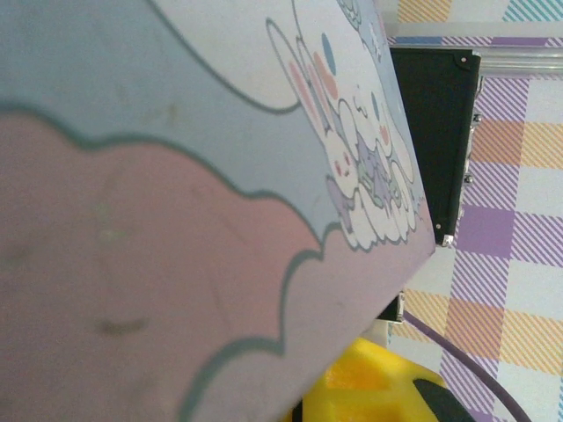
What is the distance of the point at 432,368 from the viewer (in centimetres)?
60.0

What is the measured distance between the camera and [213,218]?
5.6cm

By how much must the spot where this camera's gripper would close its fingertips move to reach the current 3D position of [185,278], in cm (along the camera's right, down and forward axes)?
(-1.4, -2.6, -4.3)

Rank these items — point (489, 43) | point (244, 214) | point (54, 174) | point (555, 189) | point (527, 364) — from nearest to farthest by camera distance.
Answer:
point (54, 174)
point (244, 214)
point (527, 364)
point (555, 189)
point (489, 43)

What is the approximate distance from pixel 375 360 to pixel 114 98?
66mm

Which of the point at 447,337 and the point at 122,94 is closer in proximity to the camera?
the point at 122,94

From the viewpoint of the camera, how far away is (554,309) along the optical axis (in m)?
0.57

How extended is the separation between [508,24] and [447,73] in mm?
222

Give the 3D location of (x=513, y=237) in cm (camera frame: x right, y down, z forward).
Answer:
(42.5, 4.6, 61.3)

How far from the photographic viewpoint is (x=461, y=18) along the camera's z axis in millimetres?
617

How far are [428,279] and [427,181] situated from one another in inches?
8.87

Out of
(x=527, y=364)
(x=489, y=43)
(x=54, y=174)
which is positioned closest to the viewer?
(x=54, y=174)

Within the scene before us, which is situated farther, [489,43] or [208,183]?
[489,43]

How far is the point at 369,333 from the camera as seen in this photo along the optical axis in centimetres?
20.5

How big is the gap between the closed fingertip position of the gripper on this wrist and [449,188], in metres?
0.47

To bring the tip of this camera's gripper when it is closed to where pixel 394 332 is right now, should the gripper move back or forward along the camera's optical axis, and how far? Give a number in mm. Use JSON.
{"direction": "forward", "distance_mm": 538}

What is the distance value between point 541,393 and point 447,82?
0.52 m

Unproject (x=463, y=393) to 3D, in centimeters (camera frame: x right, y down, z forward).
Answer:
(31.7, 30.8, 58.0)

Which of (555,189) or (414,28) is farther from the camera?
(414,28)

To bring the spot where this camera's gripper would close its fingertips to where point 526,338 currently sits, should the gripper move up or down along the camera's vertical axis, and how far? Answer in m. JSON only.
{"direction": "down", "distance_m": 0.177}

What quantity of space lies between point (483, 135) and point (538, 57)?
0.555 ft

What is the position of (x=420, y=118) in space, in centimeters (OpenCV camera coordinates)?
(21.7, -14.1, 51.5)

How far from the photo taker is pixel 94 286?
41 millimetres

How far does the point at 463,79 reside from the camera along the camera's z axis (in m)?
0.51

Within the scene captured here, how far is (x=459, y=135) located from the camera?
496 millimetres

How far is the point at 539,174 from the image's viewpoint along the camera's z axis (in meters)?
0.62
